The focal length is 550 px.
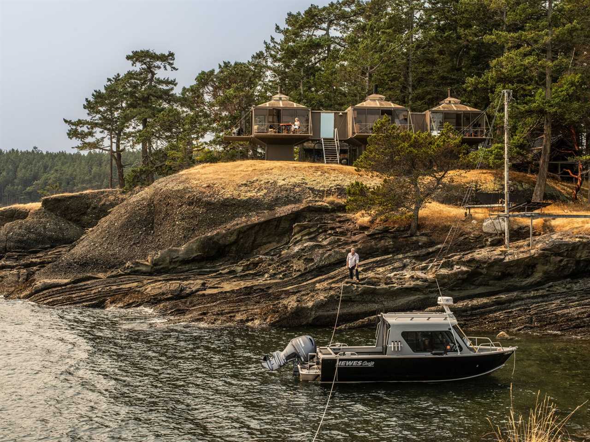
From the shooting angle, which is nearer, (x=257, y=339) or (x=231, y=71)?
(x=257, y=339)

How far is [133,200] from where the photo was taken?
5288 cm

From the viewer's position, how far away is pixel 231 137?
6134 cm

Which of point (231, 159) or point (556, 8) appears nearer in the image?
point (556, 8)

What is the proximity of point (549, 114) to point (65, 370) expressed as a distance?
1680 inches

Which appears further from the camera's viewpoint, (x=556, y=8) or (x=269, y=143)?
(x=269, y=143)

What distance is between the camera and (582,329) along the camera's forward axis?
3189 centimetres

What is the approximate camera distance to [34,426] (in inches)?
764

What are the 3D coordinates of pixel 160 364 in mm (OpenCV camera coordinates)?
(-6511, 6957, 26453)

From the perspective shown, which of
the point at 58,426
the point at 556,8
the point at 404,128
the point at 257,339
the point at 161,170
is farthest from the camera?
the point at 161,170

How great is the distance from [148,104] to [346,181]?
3437cm

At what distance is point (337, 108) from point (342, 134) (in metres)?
9.76

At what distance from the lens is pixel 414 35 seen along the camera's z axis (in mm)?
71688

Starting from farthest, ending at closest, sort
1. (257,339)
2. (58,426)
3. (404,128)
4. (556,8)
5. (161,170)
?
(161,170) > (404,128) > (556,8) > (257,339) > (58,426)

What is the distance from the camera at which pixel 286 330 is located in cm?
3328

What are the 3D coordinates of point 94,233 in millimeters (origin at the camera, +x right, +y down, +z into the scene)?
(-18558, 1172, 50469)

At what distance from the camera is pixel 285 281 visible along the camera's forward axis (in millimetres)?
38844

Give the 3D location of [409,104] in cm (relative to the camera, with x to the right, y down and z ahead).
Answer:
(1399, -1427, 6694)

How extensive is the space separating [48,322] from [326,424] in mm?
22636

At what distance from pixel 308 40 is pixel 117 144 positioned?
2876 centimetres

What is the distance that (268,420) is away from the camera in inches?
780

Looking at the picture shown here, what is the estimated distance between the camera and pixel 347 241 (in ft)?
136

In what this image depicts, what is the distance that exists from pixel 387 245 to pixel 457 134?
890 inches
